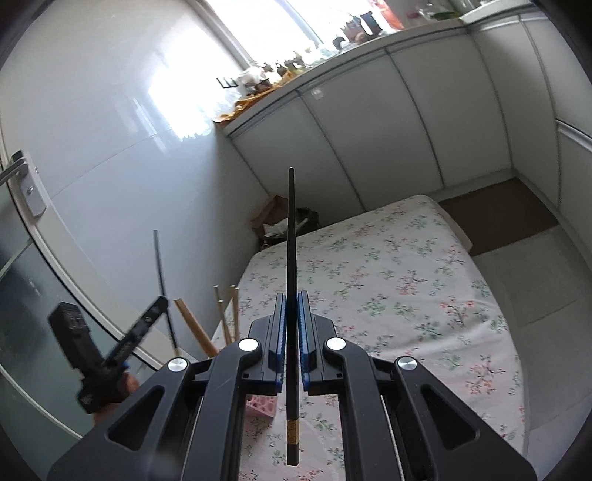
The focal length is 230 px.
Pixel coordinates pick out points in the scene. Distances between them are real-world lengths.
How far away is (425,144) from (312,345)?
961mm

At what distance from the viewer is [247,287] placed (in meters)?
0.638

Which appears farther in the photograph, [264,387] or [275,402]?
[275,402]

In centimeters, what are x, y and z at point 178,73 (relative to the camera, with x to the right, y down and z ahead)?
(-54.8, -82.7, 76.3)

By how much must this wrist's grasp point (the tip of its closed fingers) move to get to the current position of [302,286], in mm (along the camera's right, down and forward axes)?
(23, 59, 393)

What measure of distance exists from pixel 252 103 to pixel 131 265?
0.796 metres

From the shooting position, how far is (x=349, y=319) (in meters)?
0.376

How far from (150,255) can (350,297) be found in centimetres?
54.4

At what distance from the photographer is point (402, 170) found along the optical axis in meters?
0.848

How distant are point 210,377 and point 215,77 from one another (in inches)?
56.60

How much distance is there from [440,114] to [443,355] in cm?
86.4

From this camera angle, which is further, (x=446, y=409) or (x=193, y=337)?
(x=193, y=337)

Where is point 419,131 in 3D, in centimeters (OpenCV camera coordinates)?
(50.2, -45.0, 71.9)

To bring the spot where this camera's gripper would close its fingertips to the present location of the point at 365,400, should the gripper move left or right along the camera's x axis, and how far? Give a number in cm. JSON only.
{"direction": "right", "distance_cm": 2.0}

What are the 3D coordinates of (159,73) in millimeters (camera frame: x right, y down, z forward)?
(-589, -762, 665)

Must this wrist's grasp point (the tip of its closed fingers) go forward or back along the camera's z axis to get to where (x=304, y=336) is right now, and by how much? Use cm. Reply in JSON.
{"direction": "back", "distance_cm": 4.3}

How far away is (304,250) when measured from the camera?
0.630m

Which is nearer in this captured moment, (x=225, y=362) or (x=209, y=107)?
(x=225, y=362)

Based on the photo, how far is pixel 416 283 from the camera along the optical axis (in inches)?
13.62

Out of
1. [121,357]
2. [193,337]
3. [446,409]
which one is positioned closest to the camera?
[446,409]

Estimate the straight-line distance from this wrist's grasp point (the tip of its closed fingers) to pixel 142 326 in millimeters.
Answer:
187

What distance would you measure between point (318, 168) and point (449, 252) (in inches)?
28.77

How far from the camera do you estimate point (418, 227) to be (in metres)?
0.440

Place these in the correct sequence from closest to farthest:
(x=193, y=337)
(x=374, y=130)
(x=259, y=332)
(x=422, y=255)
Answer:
(x=259, y=332) → (x=422, y=255) → (x=193, y=337) → (x=374, y=130)

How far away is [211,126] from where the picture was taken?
2.943 ft

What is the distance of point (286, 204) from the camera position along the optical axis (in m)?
0.942

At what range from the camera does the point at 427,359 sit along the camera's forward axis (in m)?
0.239
